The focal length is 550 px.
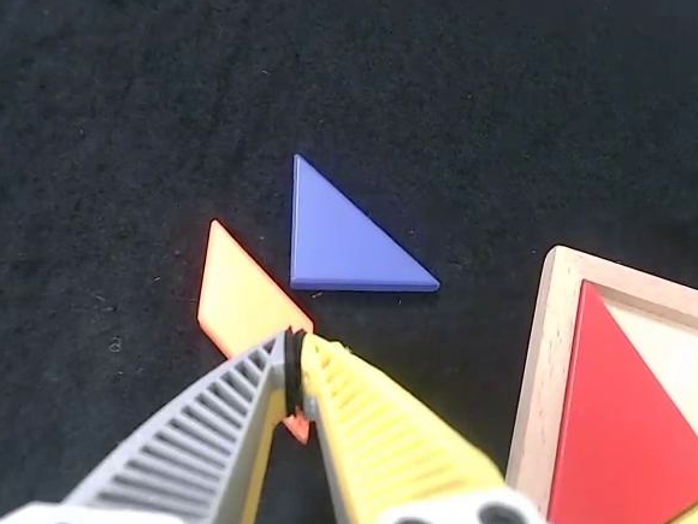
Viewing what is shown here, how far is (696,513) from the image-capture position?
0.533 ft

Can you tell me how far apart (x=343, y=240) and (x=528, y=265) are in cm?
6.6

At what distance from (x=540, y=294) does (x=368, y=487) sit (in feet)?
0.405

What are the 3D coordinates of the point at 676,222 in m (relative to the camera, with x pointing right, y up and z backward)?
(0.120, 0.015, -0.208)

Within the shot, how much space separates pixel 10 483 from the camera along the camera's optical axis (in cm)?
15.2

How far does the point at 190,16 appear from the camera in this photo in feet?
0.736

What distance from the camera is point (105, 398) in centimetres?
16.4

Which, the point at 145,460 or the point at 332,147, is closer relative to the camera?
the point at 145,460

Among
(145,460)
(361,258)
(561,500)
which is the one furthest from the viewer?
(361,258)

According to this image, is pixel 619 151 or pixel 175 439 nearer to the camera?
pixel 175 439

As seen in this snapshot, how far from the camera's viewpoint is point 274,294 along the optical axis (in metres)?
0.174

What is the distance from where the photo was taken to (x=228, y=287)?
0.174 meters

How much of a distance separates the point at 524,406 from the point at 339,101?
0.130 metres

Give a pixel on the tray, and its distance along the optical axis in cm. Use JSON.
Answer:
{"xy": [538, 376], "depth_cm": 17.5}

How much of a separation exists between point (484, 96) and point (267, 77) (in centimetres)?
8.7

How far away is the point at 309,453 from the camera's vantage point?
0.538 feet

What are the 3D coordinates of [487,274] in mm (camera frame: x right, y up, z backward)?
(48, -4, -193)

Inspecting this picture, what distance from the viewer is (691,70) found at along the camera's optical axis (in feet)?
0.776

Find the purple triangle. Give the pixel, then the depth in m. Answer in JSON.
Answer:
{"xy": [341, 235], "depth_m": 0.188}
